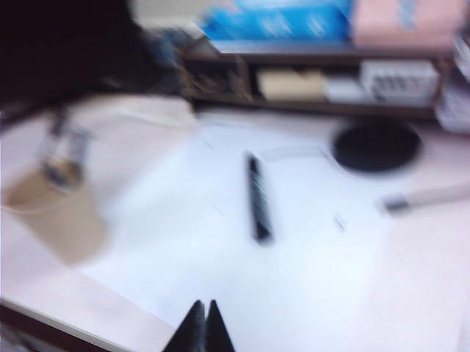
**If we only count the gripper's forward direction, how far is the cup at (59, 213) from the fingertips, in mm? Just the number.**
160

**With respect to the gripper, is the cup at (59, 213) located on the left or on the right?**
left

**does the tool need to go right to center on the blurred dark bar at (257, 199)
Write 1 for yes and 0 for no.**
1

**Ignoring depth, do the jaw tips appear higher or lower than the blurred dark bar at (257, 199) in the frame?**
lower

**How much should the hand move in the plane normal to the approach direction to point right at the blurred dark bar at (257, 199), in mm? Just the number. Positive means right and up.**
(24, -127)

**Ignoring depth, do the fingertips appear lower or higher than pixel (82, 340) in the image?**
higher

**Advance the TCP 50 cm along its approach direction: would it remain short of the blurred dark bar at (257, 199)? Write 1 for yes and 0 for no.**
0

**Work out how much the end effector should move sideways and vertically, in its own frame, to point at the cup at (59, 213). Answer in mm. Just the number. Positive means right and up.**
(-146, -94)

